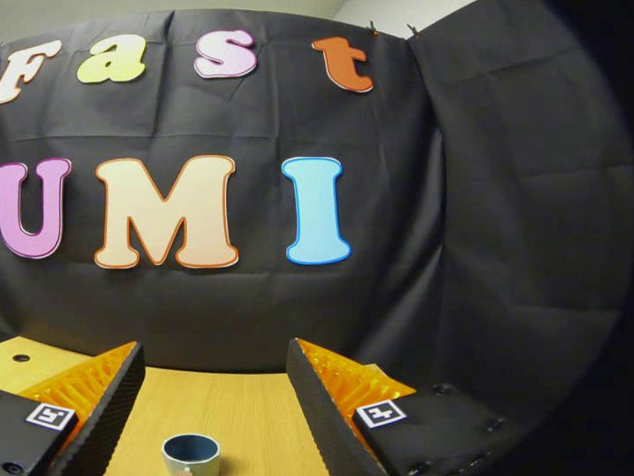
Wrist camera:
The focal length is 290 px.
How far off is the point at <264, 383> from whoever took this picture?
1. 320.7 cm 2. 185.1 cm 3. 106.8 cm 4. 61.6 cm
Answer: 4.
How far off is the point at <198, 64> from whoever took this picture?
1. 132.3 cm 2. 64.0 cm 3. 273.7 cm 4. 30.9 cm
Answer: 2.
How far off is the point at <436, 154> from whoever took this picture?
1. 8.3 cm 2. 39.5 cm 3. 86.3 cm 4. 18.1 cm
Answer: 3.
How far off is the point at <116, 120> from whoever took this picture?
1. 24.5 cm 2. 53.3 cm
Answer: 2.
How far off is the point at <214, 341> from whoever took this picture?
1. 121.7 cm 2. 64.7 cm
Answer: 2.
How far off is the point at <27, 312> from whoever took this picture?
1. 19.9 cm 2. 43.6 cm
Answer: 2.
